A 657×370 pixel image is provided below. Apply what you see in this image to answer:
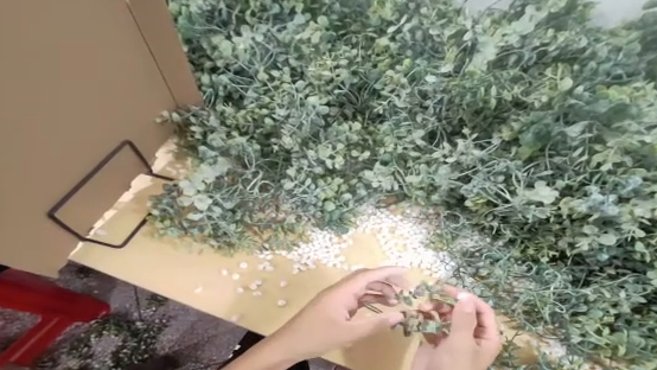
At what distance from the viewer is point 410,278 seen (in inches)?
18.24

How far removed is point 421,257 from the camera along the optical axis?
47.9 cm

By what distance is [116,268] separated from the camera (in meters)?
0.46

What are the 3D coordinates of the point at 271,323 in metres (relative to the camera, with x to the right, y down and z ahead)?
(-0.065, 0.211, 0.403)

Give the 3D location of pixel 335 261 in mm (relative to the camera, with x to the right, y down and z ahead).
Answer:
(10, 132, 469)

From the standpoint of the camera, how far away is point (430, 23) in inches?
21.86

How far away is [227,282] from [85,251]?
19.0 centimetres

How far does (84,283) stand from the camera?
3.861 feet

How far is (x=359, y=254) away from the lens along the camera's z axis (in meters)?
0.48

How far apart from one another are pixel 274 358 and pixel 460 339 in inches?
6.69

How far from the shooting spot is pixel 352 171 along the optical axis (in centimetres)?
53.4

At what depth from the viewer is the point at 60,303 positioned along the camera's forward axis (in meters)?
0.98

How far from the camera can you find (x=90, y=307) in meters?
1.08

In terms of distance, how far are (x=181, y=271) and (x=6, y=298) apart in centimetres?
70.9

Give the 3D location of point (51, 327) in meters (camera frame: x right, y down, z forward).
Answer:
(-0.724, 0.496, 0.937)
